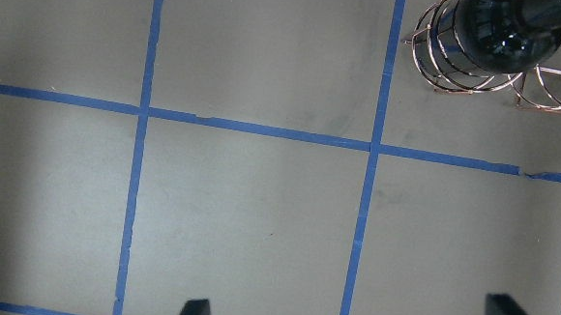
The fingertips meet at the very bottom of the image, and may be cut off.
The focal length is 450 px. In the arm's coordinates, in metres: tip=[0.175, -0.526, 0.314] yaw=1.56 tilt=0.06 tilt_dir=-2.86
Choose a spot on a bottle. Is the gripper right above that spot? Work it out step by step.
Bottle: at (504, 25)
Spot straight below the gripper: (329, 184)
Error right in the picture ≈ 0.110 m
Error up in the picture ≈ 0.126 m
Picture right, in the arm's axes = (cos(yaw), sin(yaw)) = (cos(1.56), sin(1.56)) = (0.011, 1.000)
Picture up, in the arm's axes = (-sin(yaw), cos(yaw)) = (-1.000, 0.011)
Move = error right × picture right + error up × picture up = 0.110 × (0.011, 1.000) + 0.126 × (-1.000, 0.011) = (-0.125, 0.111) m
Target = tip + move = (0.175, -0.526) + (-0.125, 0.111) = (0.050, -0.415) m
Distance to move = √((-0.125)² + 0.111²) = 0.167 m
Lined up (within 0.02 m)? 0.167 ≥ 0.02, so no
